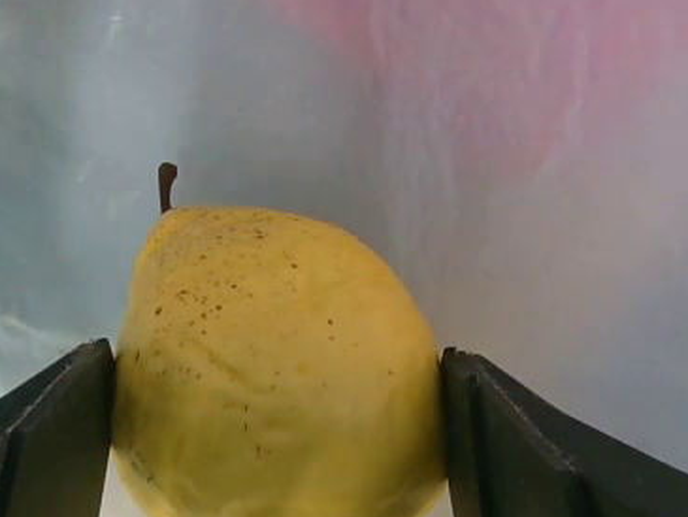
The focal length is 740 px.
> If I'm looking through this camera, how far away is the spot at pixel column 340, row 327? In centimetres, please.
12.9 centimetres
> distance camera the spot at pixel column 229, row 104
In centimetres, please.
21.3 centimetres
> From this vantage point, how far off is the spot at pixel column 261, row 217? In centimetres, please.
14.6 centimetres
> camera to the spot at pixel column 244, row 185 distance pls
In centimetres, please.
21.7 centimetres
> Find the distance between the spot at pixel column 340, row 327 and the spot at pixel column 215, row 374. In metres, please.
0.023 metres
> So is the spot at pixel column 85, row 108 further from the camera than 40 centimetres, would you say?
No
